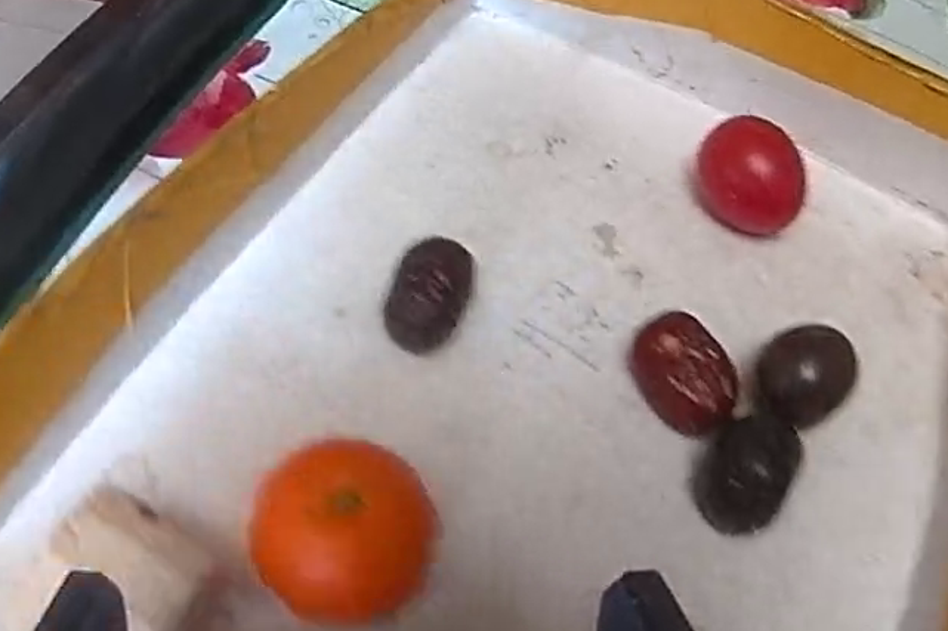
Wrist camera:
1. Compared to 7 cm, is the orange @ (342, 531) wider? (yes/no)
no
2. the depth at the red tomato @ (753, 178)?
It's about 21.6 cm away.
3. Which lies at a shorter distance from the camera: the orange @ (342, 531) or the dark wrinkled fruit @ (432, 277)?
I'd say the orange.
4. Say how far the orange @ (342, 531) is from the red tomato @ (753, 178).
It comes to 14.2 cm.
